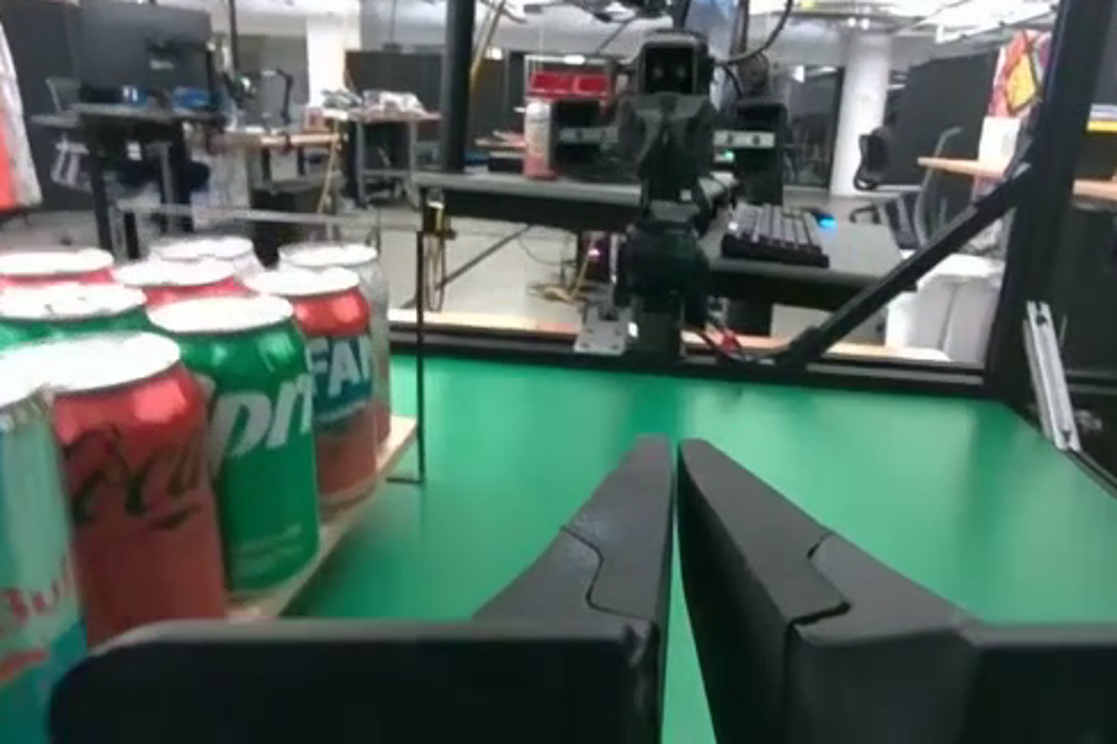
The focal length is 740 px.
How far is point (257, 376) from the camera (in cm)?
28.4
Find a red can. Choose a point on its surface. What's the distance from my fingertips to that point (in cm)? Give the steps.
Where the fingertips would meet: pixel (675, 468), depth ≈ 11.0 cm
Red can: pixel (321, 289), depth ≈ 35.1 cm
Ahead = object depth - fingertip depth = 35.1 - 11.0 = 24.1 cm
Right of the fingertips ≈ -14.5 cm
Down from the fingertips ≈ -4.2 cm
Total distance = √(ahead² + right² + down²) = √(24.1² + (-14.5)² + (-4.2)²) = 28.4 cm
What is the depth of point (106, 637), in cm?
23.7
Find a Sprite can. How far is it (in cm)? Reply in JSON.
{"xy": [37, 312], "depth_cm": 28.0}
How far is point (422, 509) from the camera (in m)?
0.48
